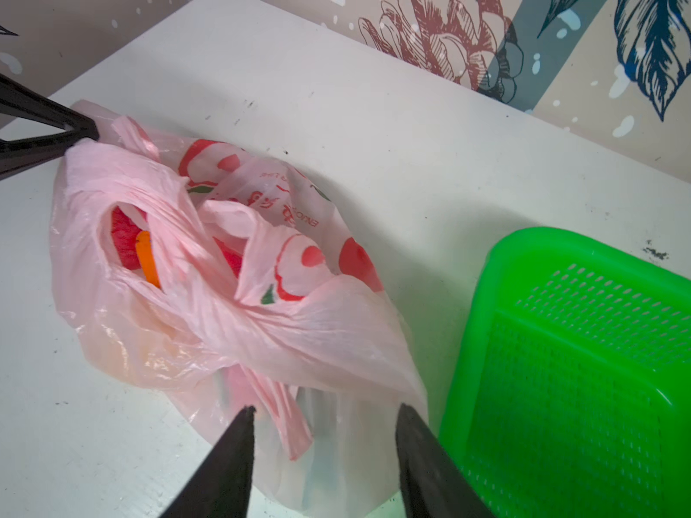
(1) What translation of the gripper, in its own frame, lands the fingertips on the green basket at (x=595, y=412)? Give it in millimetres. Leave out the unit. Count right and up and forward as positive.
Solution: [+247, -153, +112]
